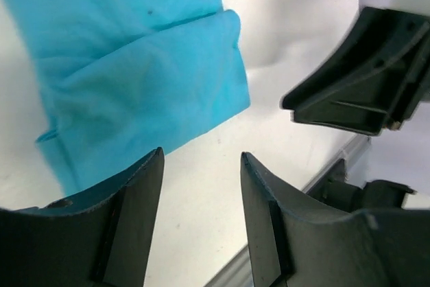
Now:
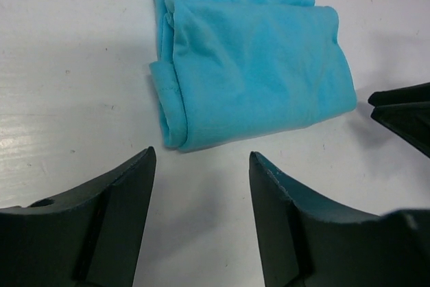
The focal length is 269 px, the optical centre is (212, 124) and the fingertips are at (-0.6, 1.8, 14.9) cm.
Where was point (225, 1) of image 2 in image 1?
[114, 38]
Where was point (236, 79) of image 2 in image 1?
[128, 125]
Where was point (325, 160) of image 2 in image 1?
[219, 152]
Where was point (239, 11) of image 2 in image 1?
[125, 62]
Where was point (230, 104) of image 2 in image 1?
[121, 153]
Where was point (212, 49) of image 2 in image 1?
[97, 115]
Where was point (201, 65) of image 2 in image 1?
[88, 130]
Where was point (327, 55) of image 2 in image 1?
[224, 68]
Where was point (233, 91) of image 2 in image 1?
[125, 137]
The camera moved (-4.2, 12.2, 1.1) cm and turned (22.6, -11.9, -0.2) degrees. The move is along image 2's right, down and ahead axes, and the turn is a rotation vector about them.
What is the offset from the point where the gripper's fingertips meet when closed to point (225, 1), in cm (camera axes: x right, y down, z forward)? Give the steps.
In image 1: (114, 38)
Lens distortion: small
Without the rotation = (114, 38) rotated by (-22.6, 11.9, 0.2) degrees = (177, 149)
Shift in y = 149 − 1 = 148 px
Pixels from centre = 149 − 124 = 25 px
Depth = (focal length × move down − pixels from centre × move ahead) / shift = (269 × 12.2 − 25 × 1.1) / 148 = (3281.8 − 27.5) / 148 = 3254.3 / 148 = 22.0 cm
Right of the camera = (x − centre x) × depth / focal length = (225 − 212) × 22.0 / 269 = 1.1 cm
Down from the camera = (y − centre y) × depth / focal length = (1 − 124) × 22.0 / 269 = -10.1 cm
Offset = (right, down, depth) − fingertips = (1.1, -10.1, 22.0) − (-0.6, 1.8, 14.9) = (1.7, -11.9, 7.1) cm
Would closing now pinch that exact spot? no
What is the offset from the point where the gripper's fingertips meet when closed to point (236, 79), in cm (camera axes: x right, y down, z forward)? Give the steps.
In image 1: (128, 125)
Lens distortion: small
Without the rotation = (128, 125) rotated by (-22.6, 11.9, 0.2) degrees = (183, 235)
Shift in y = 235 − 79 = 156 px
Pixels from centre = 235 − 124 = 111 px
Depth = (focal length × move down − pixels from centre × move ahead) / shift = (269 × 12.2 − 111 × 1.1) / 156 = (3281.8 − 122.1) / 156 = 3159.7 / 156 = 20.3 cm
Right of the camera = (x − centre x) × depth / focal length = (236 − 212) × 20.3 / 269 = 1.8 cm
Down from the camera = (y − centre y) × depth / focal length = (79 − 124) × 20.3 / 269 = -3.4 cm
Offset = (right, down, depth) − fingertips = (1.8, -3.4, 20.3) − (-0.6, 1.8, 14.9) = (2.4, -5.2, 5.4) cm
Would closing now pinch that exact spot? no
